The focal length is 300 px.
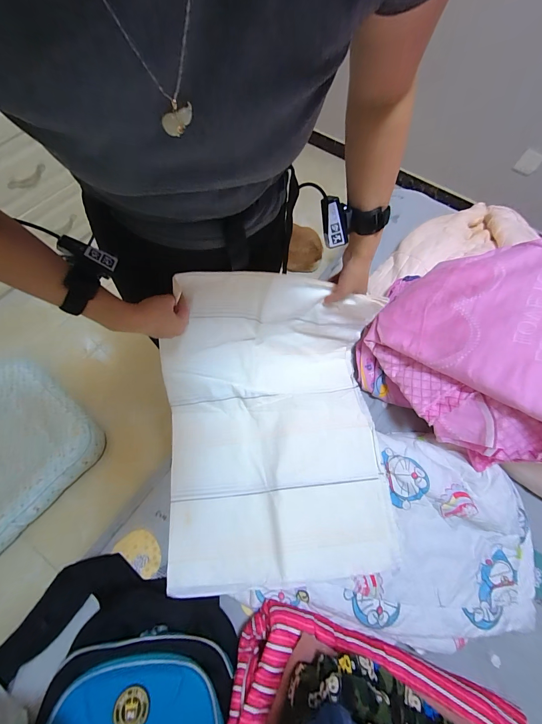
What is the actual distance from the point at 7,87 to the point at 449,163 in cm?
272.8

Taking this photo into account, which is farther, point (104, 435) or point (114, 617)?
point (104, 435)

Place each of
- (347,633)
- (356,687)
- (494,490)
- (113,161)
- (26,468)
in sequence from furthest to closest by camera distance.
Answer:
(26,468) > (494,490) > (347,633) > (356,687) > (113,161)

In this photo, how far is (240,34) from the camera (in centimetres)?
17.7

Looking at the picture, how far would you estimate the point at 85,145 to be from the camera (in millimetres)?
217

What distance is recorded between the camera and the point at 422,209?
3.950ft

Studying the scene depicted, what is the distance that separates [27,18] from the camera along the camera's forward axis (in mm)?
143

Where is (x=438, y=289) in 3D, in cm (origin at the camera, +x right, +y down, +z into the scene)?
(34.6, -15.0, 62.9)

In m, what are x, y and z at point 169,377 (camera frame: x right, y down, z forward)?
(-0.211, 0.031, 0.635)

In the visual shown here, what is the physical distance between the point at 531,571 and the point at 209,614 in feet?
1.987

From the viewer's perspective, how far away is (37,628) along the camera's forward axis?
521 millimetres

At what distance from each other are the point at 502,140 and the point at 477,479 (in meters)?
2.304

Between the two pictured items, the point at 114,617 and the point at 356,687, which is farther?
the point at 114,617

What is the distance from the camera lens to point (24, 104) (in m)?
0.179

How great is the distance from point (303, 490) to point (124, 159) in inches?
22.16

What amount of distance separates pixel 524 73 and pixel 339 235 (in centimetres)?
237.4

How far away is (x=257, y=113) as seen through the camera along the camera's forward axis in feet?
0.735

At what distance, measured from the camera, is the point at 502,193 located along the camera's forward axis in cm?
191.9

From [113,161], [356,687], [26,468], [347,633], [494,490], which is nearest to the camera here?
[113,161]

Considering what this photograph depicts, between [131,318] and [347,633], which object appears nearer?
[131,318]

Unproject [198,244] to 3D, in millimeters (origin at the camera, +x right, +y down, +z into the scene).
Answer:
(-104, -168, 438)

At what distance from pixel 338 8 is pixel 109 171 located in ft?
0.632

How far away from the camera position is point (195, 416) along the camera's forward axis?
66.8cm
